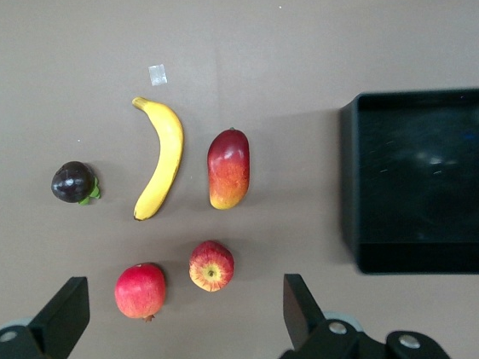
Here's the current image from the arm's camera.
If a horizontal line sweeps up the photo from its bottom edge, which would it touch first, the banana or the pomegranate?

The pomegranate

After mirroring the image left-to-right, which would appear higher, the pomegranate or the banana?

The banana

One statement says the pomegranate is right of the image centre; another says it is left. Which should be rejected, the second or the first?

The first

